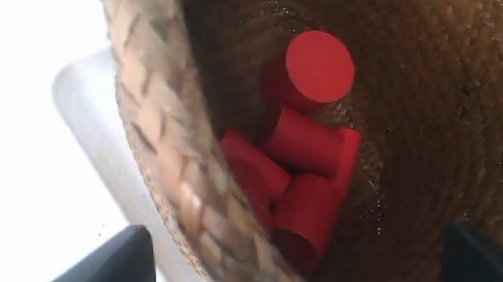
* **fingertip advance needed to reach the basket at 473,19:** 20.0 centimeters
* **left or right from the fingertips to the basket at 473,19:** Right
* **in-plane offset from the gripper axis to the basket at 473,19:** Right: 10.6 centimeters, up: 3.0 centimeters
